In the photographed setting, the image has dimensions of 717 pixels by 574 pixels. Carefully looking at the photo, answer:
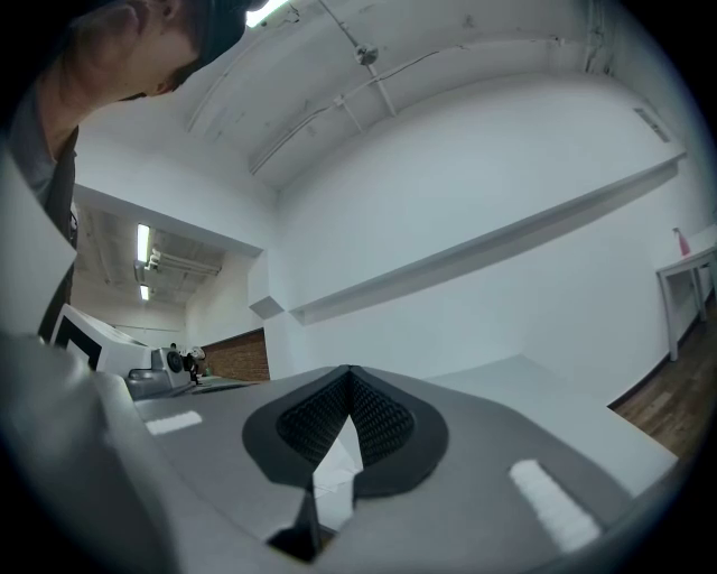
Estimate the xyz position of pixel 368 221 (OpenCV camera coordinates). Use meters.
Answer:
(0.075, -0.459, 1.223)

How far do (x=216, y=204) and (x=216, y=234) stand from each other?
30.6 cm

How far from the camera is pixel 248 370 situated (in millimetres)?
2054

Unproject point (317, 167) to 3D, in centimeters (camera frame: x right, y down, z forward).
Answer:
(-46.2, -131.7, 169.2)

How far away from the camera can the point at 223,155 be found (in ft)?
4.318

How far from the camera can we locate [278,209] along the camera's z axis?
6.333ft

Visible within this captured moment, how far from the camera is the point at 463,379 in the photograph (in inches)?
30.43

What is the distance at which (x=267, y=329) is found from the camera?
159.2 centimetres

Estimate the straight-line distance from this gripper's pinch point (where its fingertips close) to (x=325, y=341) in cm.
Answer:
143.5

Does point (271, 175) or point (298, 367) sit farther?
point (271, 175)

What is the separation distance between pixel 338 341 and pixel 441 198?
1.315 meters

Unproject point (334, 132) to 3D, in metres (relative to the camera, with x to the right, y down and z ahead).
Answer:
(-0.251, -1.596, 1.445)

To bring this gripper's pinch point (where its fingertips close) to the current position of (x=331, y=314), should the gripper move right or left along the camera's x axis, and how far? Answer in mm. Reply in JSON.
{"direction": "left", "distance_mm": 228}

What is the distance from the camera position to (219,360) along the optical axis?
2639 millimetres

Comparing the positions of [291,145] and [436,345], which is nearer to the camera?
[436,345]

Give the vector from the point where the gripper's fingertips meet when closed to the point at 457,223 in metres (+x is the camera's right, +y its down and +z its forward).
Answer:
(0.606, -0.407, 0.795)

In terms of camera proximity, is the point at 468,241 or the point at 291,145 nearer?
the point at 468,241

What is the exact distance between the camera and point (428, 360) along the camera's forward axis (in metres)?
1.005

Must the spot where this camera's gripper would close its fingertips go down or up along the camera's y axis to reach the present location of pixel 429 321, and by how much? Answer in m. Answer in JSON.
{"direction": "down", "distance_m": 0.202}

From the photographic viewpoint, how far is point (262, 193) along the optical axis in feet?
5.789

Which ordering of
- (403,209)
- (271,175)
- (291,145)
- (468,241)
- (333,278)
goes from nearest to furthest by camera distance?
(468,241) → (403,209) → (333,278) → (291,145) → (271,175)

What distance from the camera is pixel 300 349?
1.457 metres

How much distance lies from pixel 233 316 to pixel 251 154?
7.432 feet

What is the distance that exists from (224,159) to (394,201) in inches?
75.30

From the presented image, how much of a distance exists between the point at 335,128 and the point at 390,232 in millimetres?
1381

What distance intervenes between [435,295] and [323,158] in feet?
6.159

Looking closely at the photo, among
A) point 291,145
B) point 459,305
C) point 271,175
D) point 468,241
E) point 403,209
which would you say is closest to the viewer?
point 468,241
